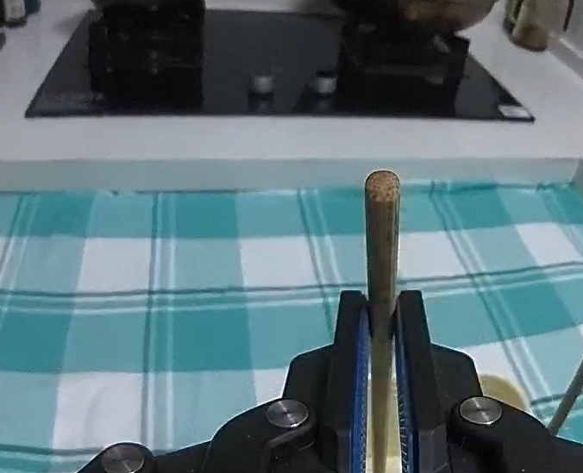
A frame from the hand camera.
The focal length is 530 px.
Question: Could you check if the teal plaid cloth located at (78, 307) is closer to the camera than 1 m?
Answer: Yes.

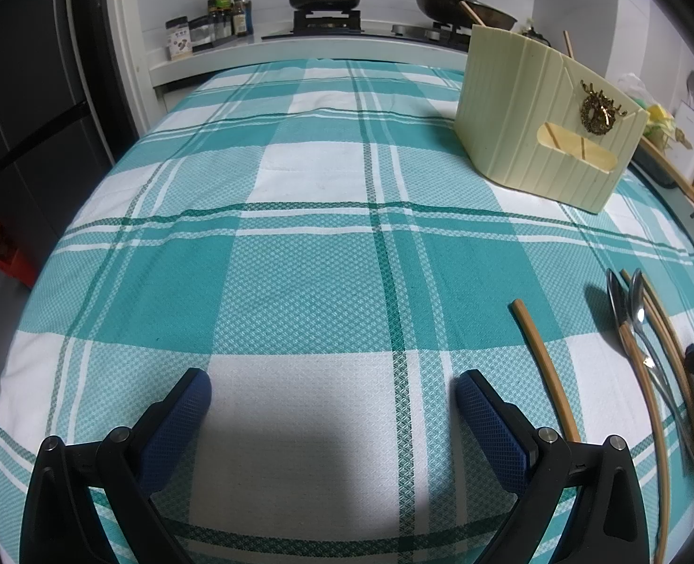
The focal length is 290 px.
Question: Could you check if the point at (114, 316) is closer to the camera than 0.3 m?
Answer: Yes.

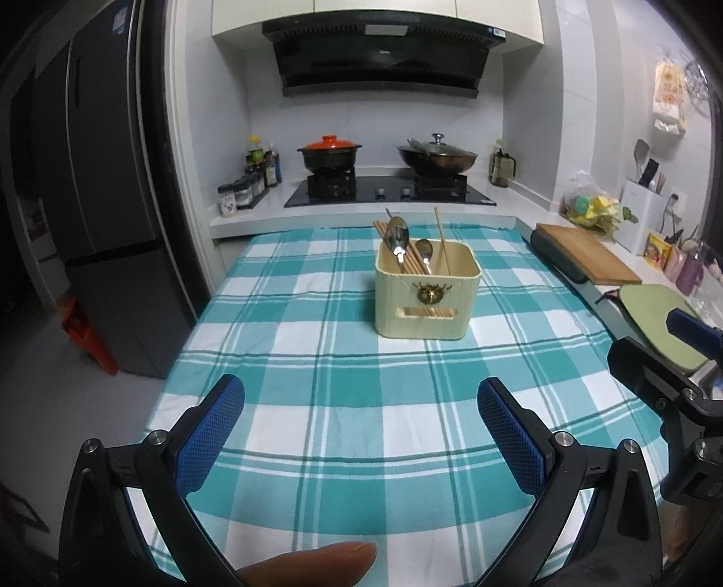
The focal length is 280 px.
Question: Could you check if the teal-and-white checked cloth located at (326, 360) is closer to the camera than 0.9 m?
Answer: Yes.

